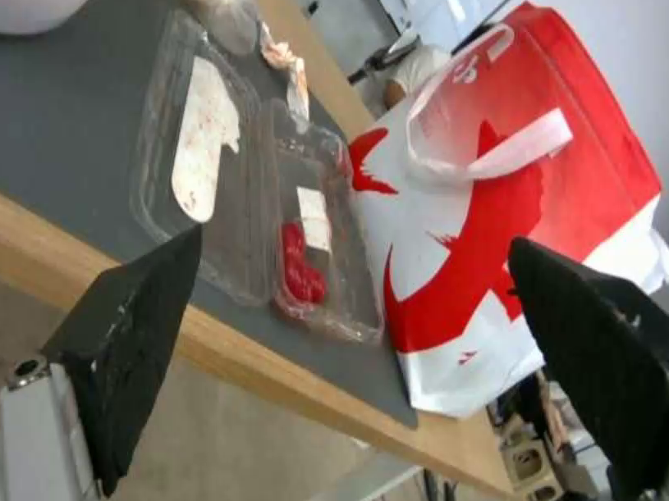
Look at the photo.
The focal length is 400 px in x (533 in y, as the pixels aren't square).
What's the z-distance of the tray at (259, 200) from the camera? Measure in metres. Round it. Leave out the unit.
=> 0.34
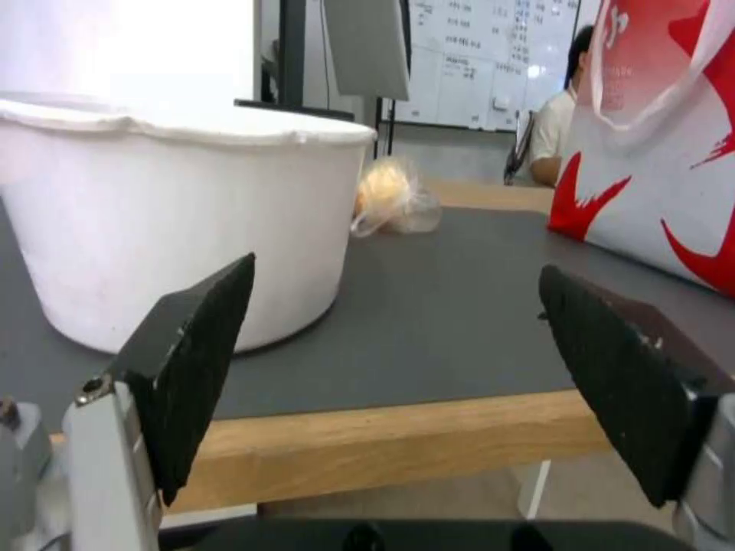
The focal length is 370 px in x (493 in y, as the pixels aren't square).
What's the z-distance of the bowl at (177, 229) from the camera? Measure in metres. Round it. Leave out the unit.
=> 0.16
